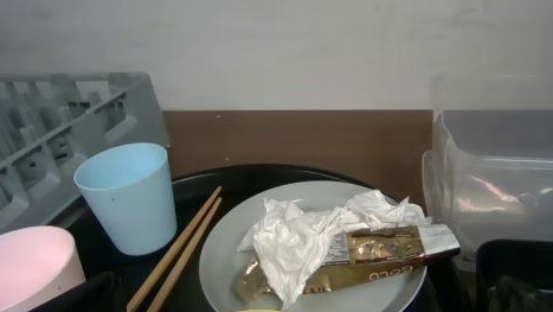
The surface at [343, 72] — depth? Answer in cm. 58.9 centimetres from the camera.
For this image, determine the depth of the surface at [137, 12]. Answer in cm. Around 61.4 centimetres.
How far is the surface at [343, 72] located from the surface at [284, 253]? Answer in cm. Around 36.5 centimetres.
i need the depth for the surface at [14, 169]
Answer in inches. I'd say 13.6 inches.
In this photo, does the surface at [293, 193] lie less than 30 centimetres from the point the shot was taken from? No.
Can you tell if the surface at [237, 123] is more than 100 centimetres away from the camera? No.
